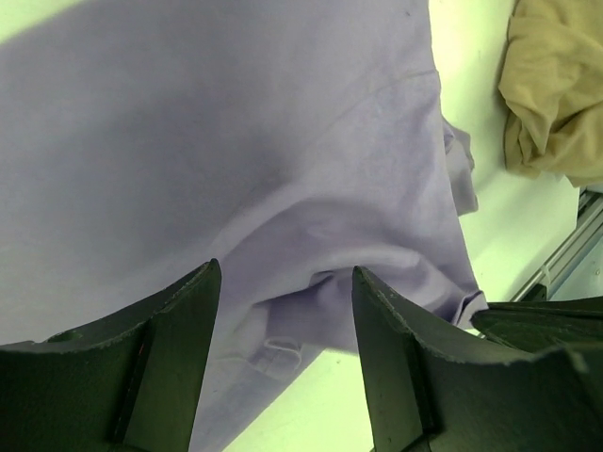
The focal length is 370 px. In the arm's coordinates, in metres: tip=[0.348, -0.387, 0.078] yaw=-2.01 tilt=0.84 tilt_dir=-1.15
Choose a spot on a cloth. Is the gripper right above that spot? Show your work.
Cloth: at (551, 82)
Going straight down, the gripper lands at: (227, 237)
Error right in the image ≈ 0.259 m
Error up in the image ≈ 0.090 m
Image right, in the arm's axes = (cos(yaw), sin(yaw)) = (cos(-2.01), sin(-2.01)) = (-0.425, -0.905)
Image up, in the arm's axes = (-sin(yaw), cos(yaw)) = (0.905, -0.425)
Move = error right * image right + error up * image up = 0.259 * (-0.425, -0.905) + 0.090 * (0.905, -0.425) = (-0.029, -0.273) m
New position = tip + move = (0.348, -0.387) + (-0.029, -0.273) = (0.319, -0.660) m
Distance to move = sqrt((-0.029)^2 + (-0.273)^2) = 0.275 m
Lined up (within 0.02 m)? 0.275 >= 0.02, so no
